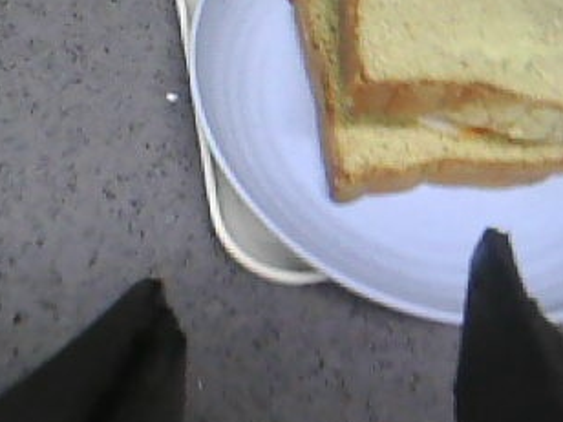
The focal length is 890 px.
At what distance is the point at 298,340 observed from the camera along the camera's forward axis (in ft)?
1.142

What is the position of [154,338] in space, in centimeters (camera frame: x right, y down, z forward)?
(-1.5, 1.5, 10.9)

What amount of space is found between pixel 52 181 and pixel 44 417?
0.915 ft

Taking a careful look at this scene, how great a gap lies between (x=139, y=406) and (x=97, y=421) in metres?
0.013

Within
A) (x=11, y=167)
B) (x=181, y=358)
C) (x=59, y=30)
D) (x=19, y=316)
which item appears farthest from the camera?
(x=59, y=30)

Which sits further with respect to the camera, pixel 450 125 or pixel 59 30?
pixel 59 30

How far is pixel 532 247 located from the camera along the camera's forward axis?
0.364 meters

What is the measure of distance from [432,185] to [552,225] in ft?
0.178

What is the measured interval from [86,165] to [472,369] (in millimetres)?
262

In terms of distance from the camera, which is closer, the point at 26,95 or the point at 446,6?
the point at 446,6

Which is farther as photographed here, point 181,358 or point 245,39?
point 245,39

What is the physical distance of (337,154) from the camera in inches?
13.72

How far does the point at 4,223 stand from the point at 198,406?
9.9 cm

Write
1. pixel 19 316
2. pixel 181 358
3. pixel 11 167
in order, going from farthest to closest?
pixel 11 167, pixel 19 316, pixel 181 358

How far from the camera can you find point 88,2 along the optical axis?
0.391 meters

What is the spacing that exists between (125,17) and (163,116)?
0.167ft

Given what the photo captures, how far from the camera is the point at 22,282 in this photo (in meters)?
0.338

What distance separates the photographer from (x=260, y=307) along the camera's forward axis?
350mm

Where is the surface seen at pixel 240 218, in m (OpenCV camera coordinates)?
(-0.016, 0.003, 0.355)

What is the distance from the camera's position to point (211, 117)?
13.53 inches

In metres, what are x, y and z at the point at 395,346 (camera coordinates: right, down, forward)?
(0.045, 0.053, 0.355)

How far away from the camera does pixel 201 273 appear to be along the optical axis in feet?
1.154

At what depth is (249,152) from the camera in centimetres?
36.5
